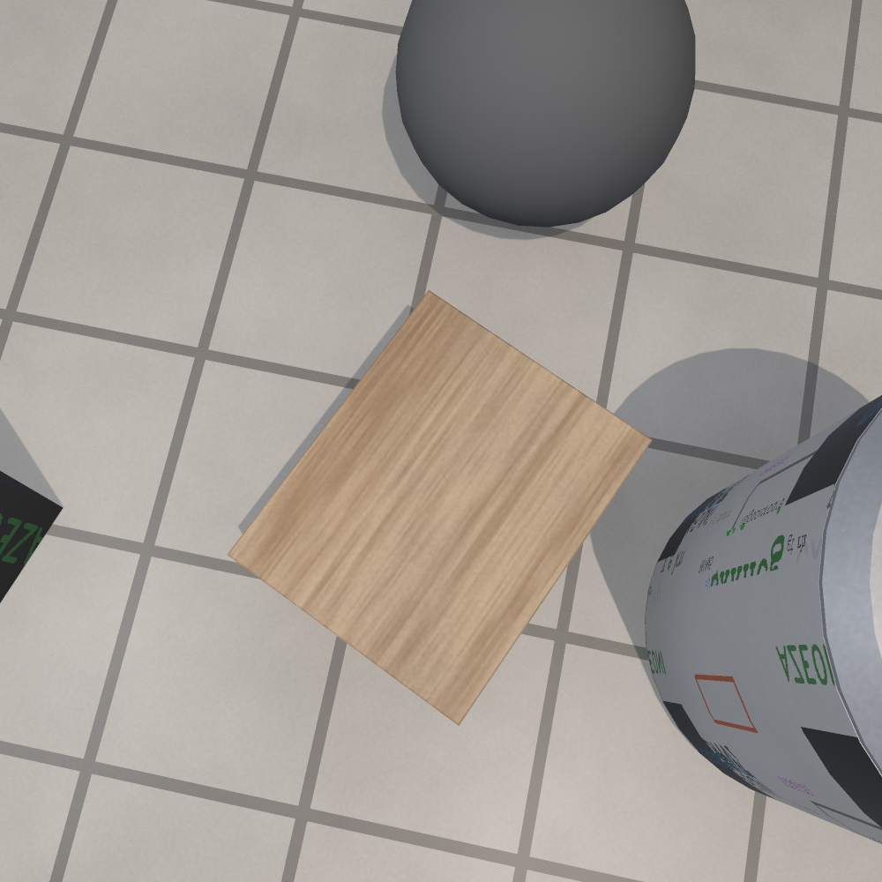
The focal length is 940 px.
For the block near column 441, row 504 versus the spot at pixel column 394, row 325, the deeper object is the spot at pixel column 394, row 325.
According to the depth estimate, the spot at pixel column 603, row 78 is 183 mm from the camera.
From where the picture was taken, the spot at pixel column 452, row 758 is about 211 mm away.
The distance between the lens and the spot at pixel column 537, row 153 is 190 mm.
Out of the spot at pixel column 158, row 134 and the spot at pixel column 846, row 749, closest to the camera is the spot at pixel column 846, row 749.
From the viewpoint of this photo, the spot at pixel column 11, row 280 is 237 mm away.
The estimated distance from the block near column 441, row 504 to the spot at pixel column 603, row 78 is 89 mm.
